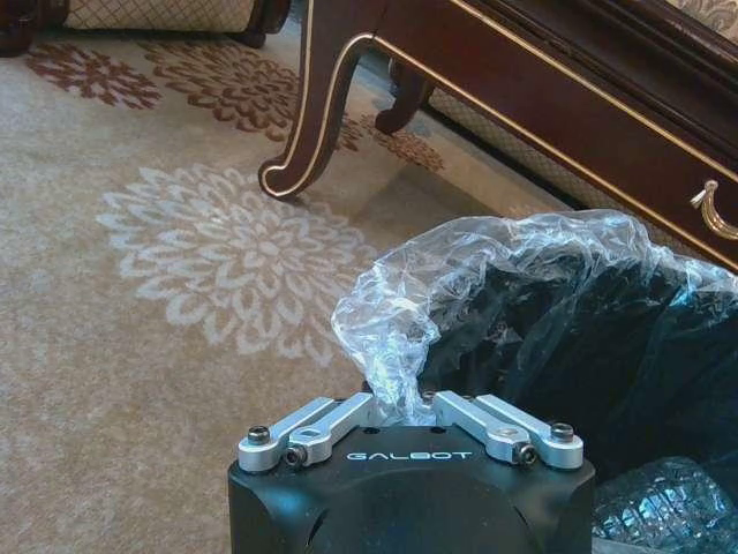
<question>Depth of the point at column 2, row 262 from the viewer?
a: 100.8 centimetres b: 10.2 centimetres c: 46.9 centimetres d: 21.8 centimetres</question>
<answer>c</answer>
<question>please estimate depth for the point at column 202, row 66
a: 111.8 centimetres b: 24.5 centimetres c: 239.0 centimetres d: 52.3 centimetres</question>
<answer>a</answer>
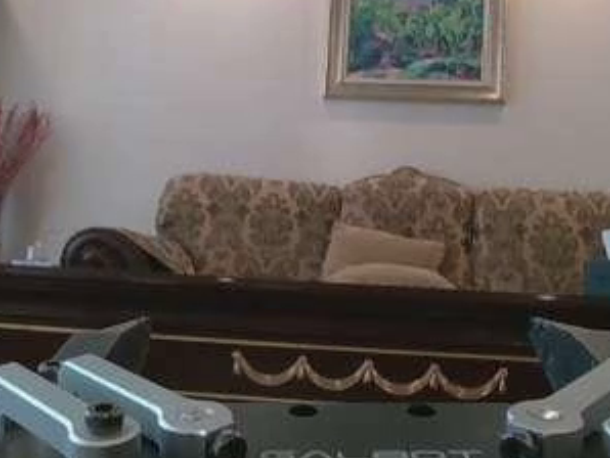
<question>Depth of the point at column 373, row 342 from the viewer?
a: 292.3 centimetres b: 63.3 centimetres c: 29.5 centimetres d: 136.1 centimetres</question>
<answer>d</answer>
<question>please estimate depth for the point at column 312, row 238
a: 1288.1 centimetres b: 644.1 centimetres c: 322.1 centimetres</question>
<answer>c</answer>
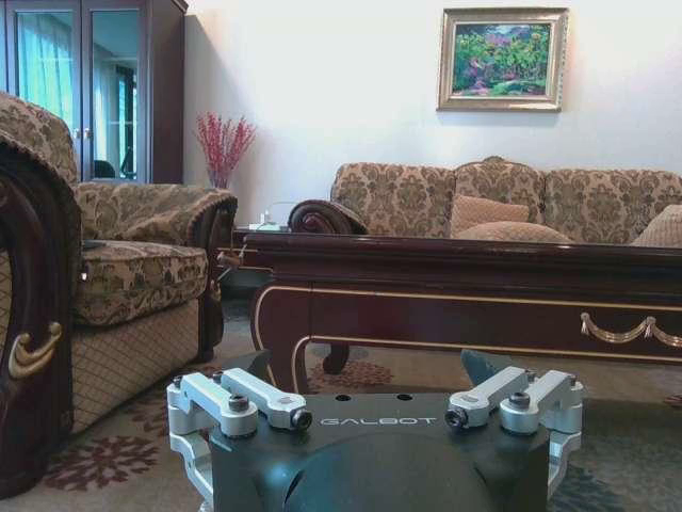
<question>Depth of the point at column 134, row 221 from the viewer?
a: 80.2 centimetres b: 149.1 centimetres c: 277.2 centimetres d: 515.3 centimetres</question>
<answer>b</answer>
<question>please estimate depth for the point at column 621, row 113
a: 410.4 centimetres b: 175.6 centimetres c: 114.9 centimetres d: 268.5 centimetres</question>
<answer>d</answer>
